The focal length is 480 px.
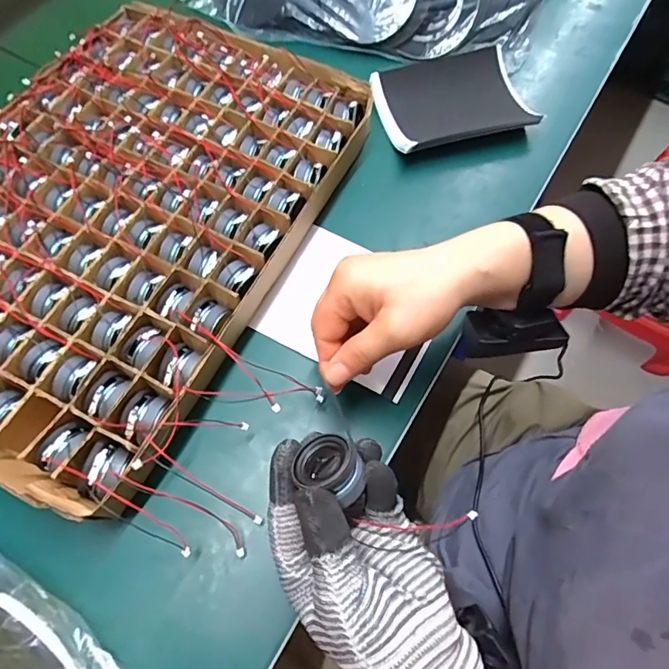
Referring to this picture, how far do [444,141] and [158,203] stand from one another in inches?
10.44

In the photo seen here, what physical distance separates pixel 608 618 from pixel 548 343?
0.568 feet

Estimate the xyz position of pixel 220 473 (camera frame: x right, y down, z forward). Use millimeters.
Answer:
(-81, 99, 344)

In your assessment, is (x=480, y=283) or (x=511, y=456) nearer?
(x=480, y=283)

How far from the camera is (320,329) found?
0.994 feet

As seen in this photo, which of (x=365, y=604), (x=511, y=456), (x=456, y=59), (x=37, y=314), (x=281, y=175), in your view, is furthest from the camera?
(x=456, y=59)

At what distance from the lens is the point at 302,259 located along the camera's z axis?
43.6 centimetres

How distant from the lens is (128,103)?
43.0cm

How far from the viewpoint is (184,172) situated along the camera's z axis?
0.400 m

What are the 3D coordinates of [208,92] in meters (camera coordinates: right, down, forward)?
(-0.116, -0.222, 0.441)

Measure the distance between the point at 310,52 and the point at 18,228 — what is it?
14.03 inches

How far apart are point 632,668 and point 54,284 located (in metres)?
0.419

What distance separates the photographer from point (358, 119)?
450mm

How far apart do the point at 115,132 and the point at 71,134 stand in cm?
3.8

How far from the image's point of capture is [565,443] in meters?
0.439

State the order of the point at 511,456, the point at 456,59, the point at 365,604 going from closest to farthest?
the point at 365,604
the point at 511,456
the point at 456,59

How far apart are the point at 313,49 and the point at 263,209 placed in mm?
261

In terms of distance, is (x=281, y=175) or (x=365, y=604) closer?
(x=365, y=604)

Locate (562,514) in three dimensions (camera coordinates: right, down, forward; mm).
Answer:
(149, 118, 316)

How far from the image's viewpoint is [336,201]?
0.439 metres

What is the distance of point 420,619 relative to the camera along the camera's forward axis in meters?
0.241

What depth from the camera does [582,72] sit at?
51.6 cm

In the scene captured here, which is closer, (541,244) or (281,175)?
(541,244)
